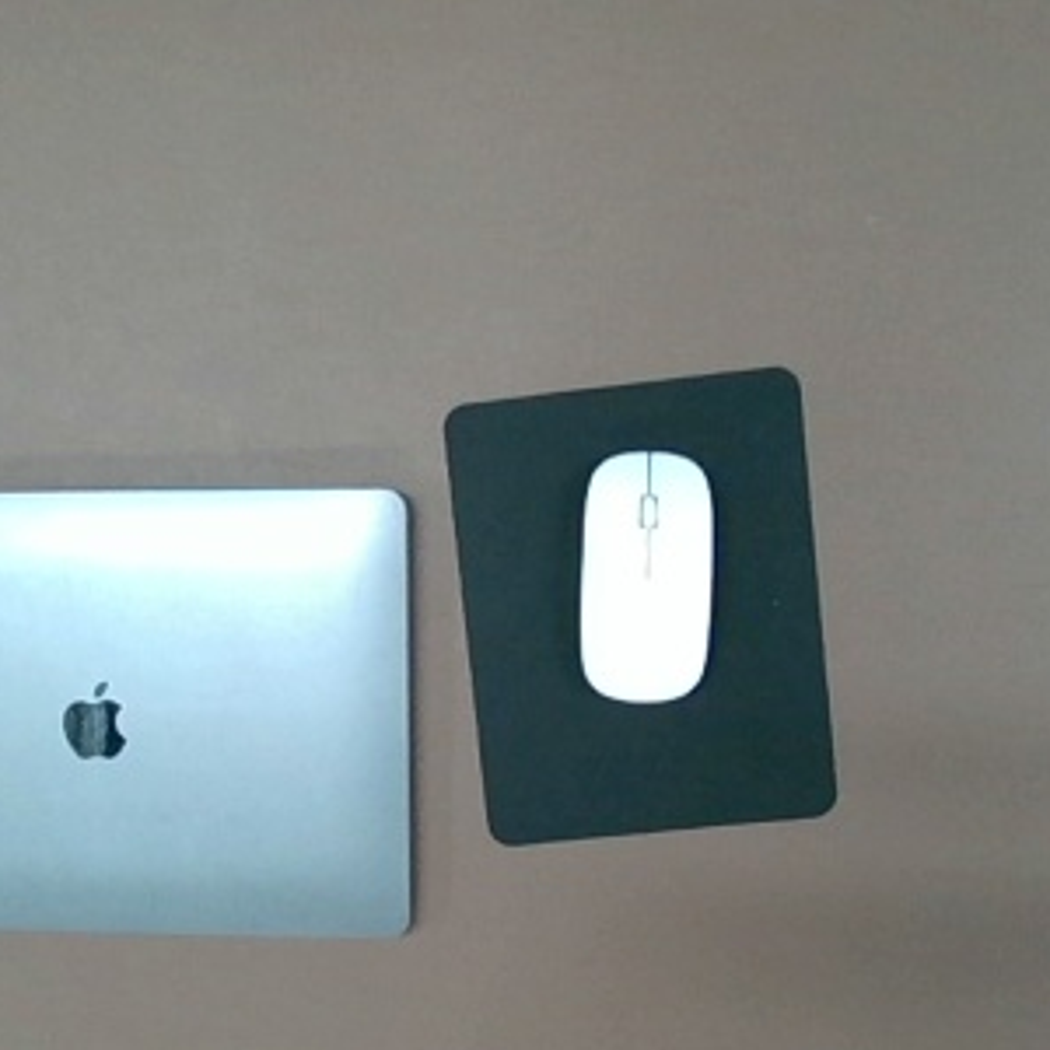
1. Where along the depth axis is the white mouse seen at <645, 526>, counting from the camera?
0.61m.
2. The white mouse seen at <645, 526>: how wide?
0.06m.
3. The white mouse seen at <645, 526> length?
0.11m.
